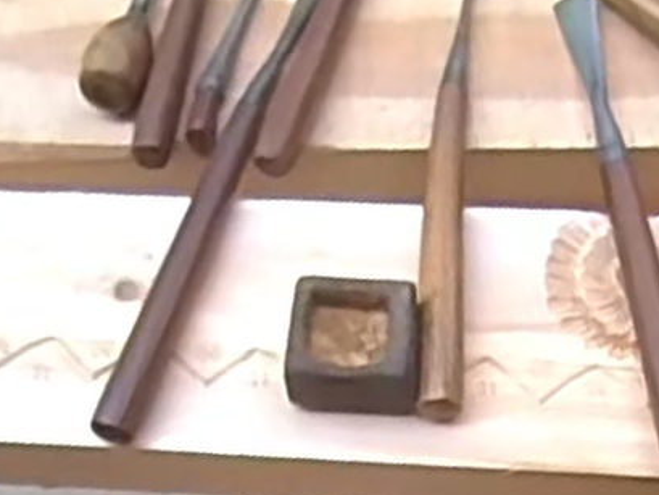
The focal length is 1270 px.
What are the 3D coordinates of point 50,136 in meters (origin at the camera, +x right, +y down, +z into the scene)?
(-0.123, -0.049, 0.581)

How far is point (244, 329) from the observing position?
20.19 inches

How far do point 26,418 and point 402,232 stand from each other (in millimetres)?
164

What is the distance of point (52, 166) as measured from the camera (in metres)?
0.570

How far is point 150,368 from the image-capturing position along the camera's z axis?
503mm

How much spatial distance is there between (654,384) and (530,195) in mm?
110

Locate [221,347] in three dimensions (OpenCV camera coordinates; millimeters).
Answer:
(-43, 40, 510)

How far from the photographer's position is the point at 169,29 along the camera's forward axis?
0.597m

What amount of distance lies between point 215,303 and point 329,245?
5.2cm

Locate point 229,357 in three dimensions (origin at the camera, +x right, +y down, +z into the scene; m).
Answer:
(-0.039, 0.044, 0.507)

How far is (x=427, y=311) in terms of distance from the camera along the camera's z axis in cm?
49.0

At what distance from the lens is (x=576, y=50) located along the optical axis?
576mm

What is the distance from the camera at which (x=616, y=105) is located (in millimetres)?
564

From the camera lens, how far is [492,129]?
55.9 cm

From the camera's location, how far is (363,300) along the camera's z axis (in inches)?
19.33

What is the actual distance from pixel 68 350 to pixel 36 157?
0.104m

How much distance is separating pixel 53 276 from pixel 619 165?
23.9cm
